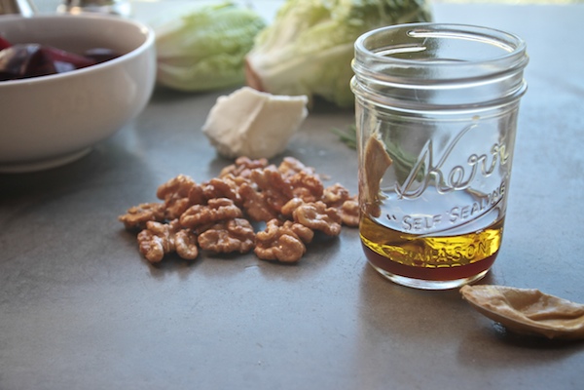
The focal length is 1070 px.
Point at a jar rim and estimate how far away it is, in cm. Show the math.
Position in the image: (452, 32)
Edge pixels: (356, 42), (526, 46)
Size in pixels = √((526 − 356)² + (46 − 42)²) = 170 px
Actual size ≈ 8.3 cm
Distance from the camera = focal length × actual size ÷ size in pixels = 1070 × 8.3 ÷ 170 = 52.2 cm
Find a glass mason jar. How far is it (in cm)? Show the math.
Position in the image: (435, 148)
Edge pixels: (427, 289), (443, 25)
Size in pixels = √((443 − 427)² + (289 − 25)²) = 264 px
Actual size ≈ 12.7 cm
Distance from the camera = focal length × actual size ÷ size in pixels = 1070 × 12.7 ÷ 264 = 51.5 cm
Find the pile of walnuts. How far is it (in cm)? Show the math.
Position in the image: (241, 208)
Edge pixels: (125, 225), (356, 200)
Size in pixels = √((356 − 125)² + (225 − 200)²) = 232 px
Actual size ≈ 12.8 cm
Distance from the camera = focal length × actual size ÷ size in pixels = 1070 × 12.8 ÷ 232 = 59.0 cm
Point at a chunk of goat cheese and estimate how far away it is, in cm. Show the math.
Position in the image: (254, 123)
Edge pixels: (203, 132), (308, 113)
Size in pixels = √((308 − 203)² + (132 − 113)²) = 107 px
Actual size ≈ 6.7 cm
Distance from the camera = focal length × actual size ÷ size in pixels = 1070 × 6.7 ÷ 107 = 67.0 cm
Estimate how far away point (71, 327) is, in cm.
51.9
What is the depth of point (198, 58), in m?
0.80
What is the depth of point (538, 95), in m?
0.76
